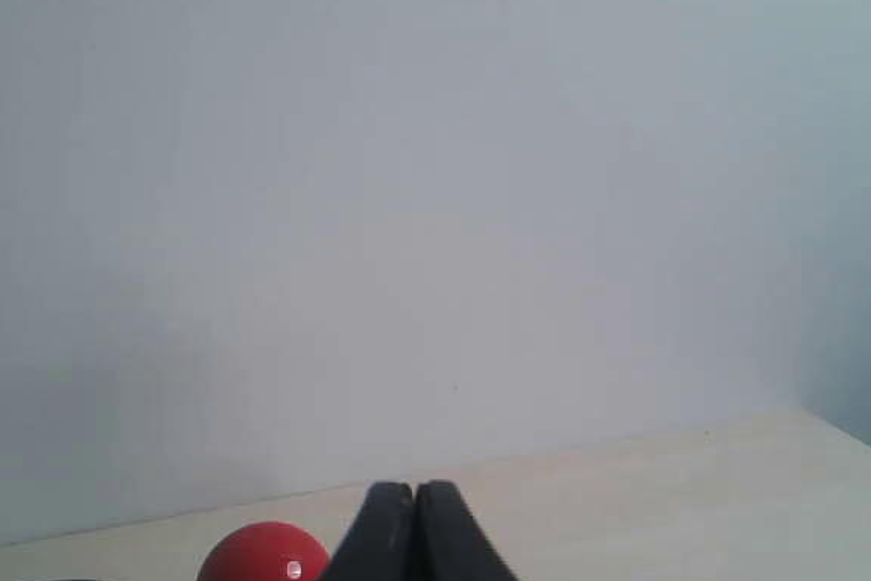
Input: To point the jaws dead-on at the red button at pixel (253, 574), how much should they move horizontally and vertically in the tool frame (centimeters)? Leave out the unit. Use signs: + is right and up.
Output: -9.5, -23.8
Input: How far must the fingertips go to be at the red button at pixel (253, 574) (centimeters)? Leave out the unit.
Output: 38.6
